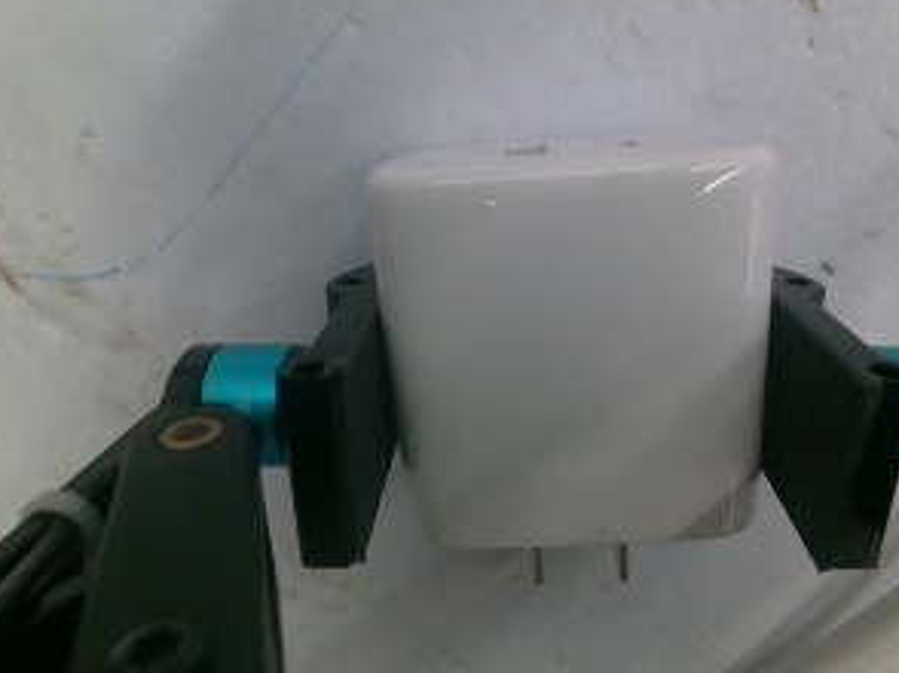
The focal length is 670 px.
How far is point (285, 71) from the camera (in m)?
0.093
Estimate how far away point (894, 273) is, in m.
0.099
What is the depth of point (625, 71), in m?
0.091
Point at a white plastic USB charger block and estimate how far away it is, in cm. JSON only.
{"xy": [573, 252], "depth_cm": 7.2}
